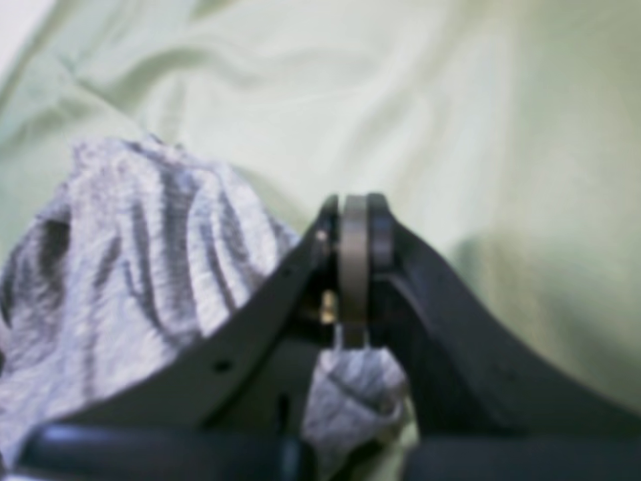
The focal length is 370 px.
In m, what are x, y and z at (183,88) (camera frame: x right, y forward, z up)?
(-0.102, 0.290, 0.115)

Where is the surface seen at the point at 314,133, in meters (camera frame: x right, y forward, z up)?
(-0.003, 0.217, 0.063)

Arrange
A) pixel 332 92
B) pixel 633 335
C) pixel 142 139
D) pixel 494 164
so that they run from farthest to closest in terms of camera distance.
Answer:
pixel 142 139 → pixel 332 92 → pixel 494 164 → pixel 633 335

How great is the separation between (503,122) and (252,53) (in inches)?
7.25

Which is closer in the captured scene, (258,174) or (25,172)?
(258,174)

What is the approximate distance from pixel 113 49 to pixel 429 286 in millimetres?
399

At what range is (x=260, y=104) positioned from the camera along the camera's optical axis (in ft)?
0.81

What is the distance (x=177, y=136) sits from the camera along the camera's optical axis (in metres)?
0.28

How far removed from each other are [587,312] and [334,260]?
105 mm

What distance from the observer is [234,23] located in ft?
0.94

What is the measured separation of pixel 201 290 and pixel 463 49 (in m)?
0.18

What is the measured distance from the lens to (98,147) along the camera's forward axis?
0.22 meters

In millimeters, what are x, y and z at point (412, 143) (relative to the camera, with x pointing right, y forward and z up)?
(48, 184, 50)

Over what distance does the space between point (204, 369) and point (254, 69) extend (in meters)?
0.24

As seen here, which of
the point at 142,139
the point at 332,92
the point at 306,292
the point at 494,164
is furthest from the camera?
the point at 142,139

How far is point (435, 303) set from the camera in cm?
7.0

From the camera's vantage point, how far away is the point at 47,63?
41.1cm

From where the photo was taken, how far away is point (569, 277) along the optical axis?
0.13 meters

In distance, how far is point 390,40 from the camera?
0.692 ft

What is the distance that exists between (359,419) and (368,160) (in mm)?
124

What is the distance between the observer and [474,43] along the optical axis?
0.605 feet

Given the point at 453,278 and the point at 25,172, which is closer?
the point at 453,278
